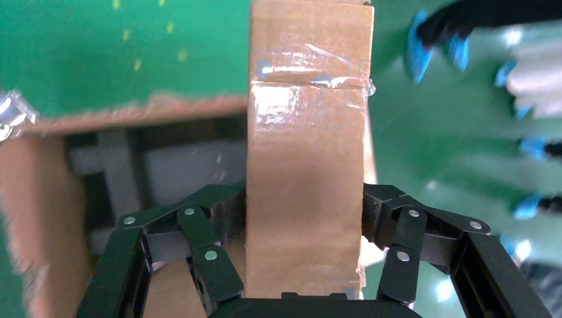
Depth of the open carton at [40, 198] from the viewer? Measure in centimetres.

35.2 centimetres

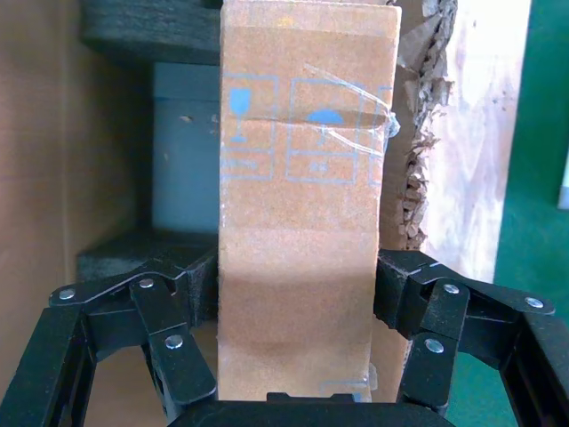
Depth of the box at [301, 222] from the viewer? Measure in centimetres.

12.3 centimetres

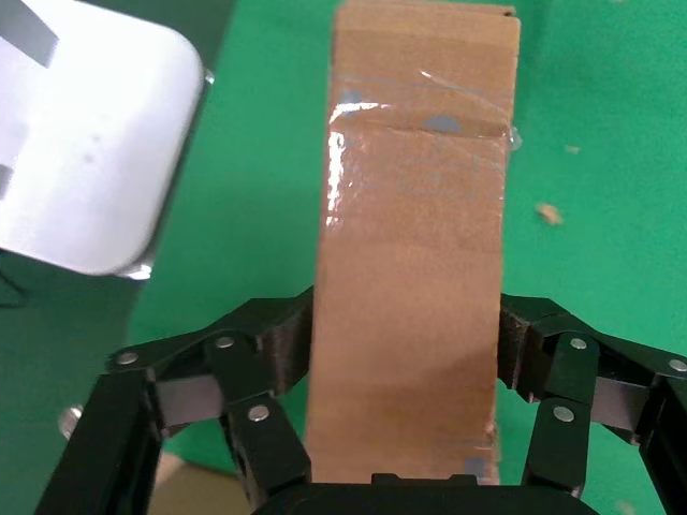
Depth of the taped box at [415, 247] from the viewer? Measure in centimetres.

12.5 centimetres

